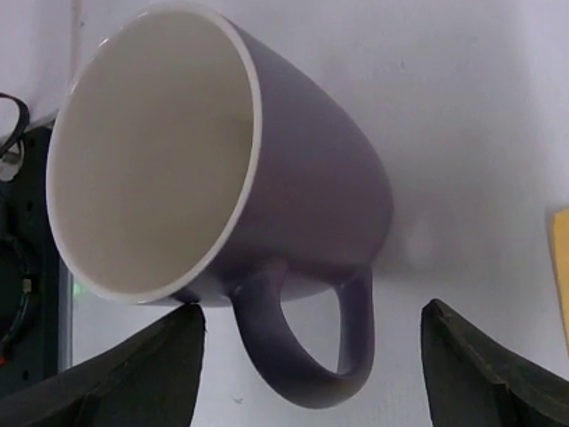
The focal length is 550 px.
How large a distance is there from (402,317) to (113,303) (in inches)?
6.60

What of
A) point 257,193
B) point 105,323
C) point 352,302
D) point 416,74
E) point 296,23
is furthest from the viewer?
point 105,323

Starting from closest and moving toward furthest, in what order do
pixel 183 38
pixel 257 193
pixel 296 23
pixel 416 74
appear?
pixel 257 193, pixel 183 38, pixel 416 74, pixel 296 23

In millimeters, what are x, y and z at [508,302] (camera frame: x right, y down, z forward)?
(78, 31, 184)

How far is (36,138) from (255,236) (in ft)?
0.871

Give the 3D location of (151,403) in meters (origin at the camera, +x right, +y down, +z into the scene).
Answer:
(-0.026, 0.037, 0.108)

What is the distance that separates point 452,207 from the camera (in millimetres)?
202

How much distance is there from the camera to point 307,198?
0.146 m

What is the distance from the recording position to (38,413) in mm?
77

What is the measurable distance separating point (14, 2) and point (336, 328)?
0.345m

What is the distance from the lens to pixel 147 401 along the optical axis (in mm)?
105

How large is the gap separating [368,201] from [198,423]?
140 mm

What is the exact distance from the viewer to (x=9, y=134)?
384 mm

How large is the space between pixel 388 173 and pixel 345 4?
83mm

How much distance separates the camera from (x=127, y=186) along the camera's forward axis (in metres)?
0.180

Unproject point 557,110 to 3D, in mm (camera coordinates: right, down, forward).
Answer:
(95, -36, 187)

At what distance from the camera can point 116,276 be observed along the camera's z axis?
157mm

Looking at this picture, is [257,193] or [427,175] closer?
[257,193]

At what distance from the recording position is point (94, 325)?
1.010ft

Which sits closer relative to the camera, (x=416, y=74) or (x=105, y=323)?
(x=416, y=74)

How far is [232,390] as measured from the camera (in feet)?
0.808

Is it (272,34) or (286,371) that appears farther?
(272,34)

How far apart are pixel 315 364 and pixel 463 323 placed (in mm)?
43
